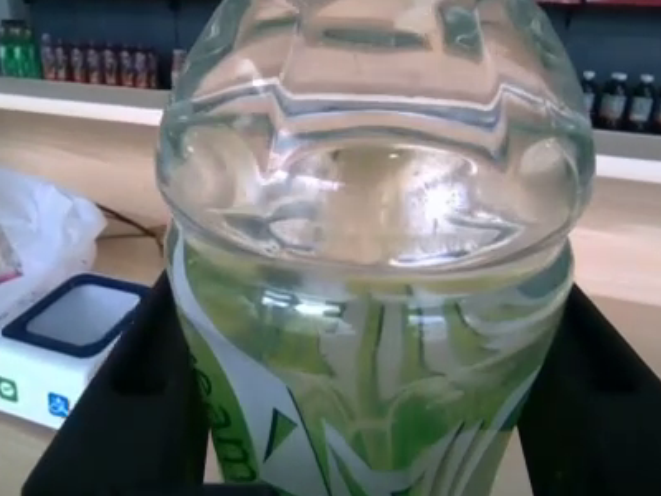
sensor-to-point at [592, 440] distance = 0.074 m
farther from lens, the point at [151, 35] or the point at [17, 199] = the point at [151, 35]
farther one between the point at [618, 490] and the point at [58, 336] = the point at [58, 336]
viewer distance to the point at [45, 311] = 0.412 m
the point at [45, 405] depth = 0.364 m
